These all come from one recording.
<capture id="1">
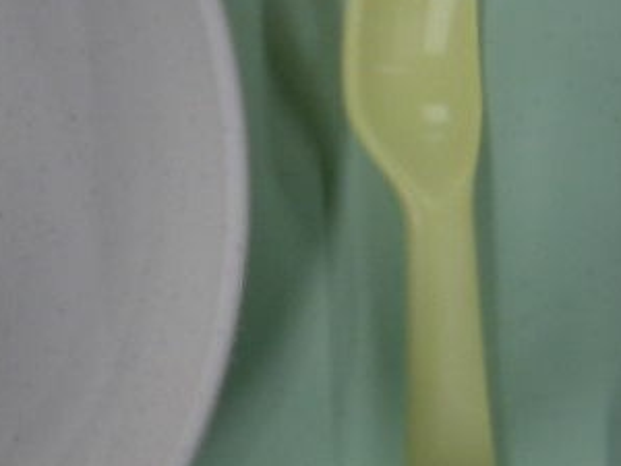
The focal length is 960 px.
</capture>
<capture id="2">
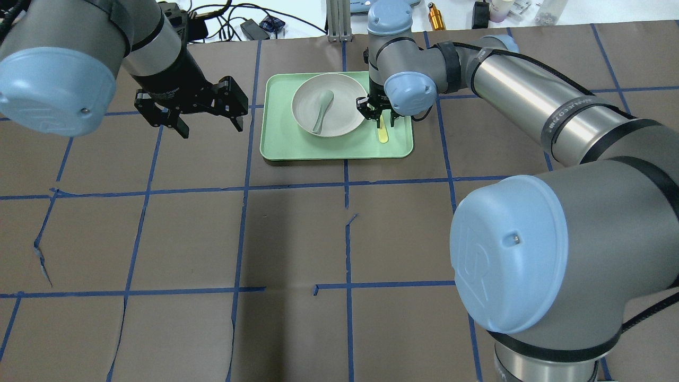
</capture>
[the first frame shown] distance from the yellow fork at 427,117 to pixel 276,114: 1.0 inches
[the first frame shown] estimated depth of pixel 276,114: 6.4 inches
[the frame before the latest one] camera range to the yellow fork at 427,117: 6.2 inches
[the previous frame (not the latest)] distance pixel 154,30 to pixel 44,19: 0.9 inches
